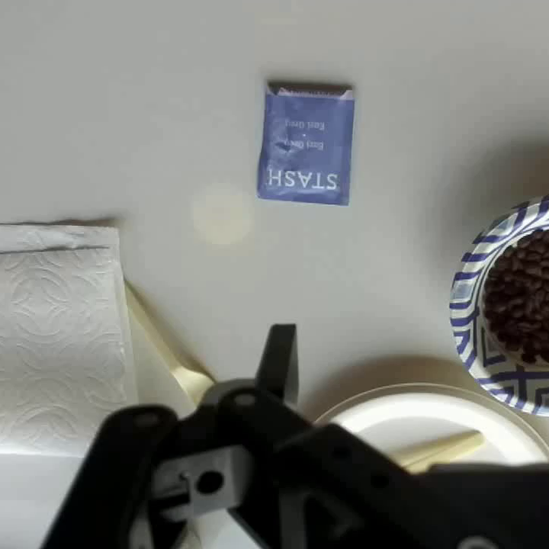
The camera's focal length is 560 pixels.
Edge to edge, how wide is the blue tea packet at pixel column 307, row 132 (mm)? Roughly 61 mm.
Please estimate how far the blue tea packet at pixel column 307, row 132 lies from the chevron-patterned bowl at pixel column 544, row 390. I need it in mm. About 244 mm apart.
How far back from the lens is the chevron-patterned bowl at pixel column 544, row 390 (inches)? Around 15.5 in.
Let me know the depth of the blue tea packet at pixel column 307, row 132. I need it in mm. Roughly 384 mm from the viewpoint.
